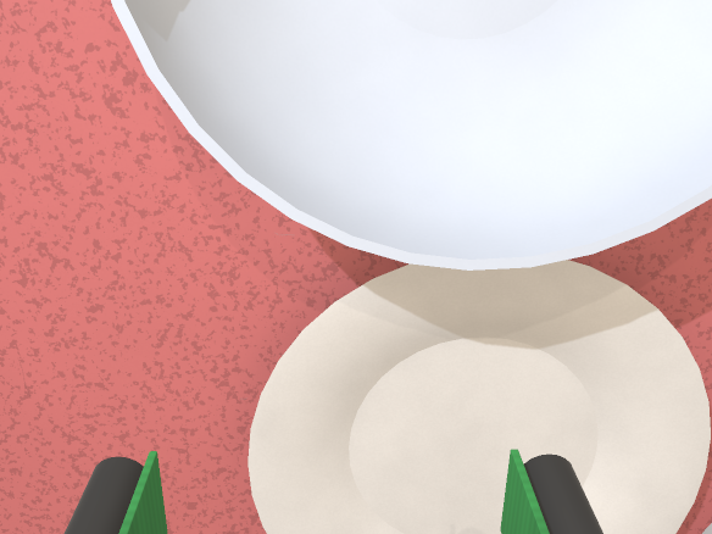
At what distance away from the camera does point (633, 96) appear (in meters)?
0.19

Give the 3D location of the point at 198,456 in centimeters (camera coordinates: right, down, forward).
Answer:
(-5.8, 7.0, 25.3)

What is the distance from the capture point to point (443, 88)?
0.666ft

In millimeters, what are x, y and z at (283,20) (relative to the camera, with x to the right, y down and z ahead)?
(-20, -69, 190)

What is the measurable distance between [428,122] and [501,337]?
79 millimetres

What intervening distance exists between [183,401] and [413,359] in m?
0.08

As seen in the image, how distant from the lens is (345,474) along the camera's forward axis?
252 mm

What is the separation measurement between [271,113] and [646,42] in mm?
108

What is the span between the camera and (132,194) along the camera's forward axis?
0.22 metres

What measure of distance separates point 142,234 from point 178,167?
0.03m

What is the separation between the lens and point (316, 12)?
7.63 inches

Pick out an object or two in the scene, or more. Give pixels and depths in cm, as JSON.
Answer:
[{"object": "plate", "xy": [466, 390], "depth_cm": 24.2}]

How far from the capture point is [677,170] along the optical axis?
0.18m

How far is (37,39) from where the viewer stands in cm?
20.0

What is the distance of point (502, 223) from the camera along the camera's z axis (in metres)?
0.19

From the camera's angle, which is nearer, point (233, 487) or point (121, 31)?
point (121, 31)

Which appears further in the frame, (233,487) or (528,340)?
(233,487)

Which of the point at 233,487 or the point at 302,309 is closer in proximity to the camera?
the point at 302,309
